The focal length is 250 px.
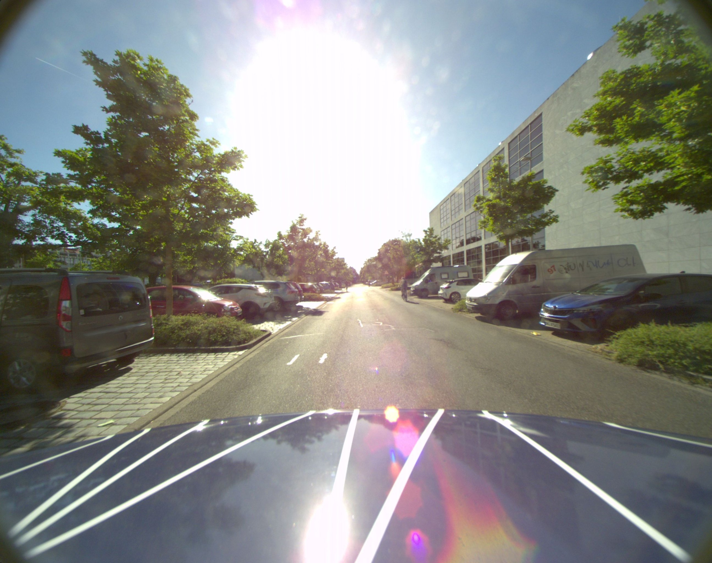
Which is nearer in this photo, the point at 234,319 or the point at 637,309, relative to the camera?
the point at 637,309

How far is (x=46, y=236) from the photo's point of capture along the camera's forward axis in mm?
9403

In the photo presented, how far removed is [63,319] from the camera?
373cm

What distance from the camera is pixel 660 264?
12863mm

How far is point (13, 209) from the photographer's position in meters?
10.3

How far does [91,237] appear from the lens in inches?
384

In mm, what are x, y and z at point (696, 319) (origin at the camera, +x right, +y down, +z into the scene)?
(7355, 757, 5417)

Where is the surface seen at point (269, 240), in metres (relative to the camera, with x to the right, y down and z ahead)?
(-14.29, -7.13, 40.68)

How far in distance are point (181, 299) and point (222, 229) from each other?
4.16m

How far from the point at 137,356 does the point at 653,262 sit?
21.7 m

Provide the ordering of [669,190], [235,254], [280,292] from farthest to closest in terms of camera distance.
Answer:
1. [235,254]
2. [280,292]
3. [669,190]

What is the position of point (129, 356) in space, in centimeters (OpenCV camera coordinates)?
(-415, 131, 455)

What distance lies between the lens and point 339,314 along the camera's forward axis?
1267 centimetres

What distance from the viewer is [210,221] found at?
710 centimetres

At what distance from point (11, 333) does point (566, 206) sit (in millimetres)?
26017

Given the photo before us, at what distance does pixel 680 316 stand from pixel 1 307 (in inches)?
484

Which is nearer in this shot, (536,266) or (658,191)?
(658,191)

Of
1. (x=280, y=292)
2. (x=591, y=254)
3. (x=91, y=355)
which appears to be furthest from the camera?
(x=280, y=292)

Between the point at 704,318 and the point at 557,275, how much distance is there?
3.38 metres

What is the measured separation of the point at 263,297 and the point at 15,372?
24.3 feet

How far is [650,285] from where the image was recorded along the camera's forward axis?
5655 mm

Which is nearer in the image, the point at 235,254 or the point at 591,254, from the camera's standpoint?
the point at 591,254

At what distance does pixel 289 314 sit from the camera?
13.1 m
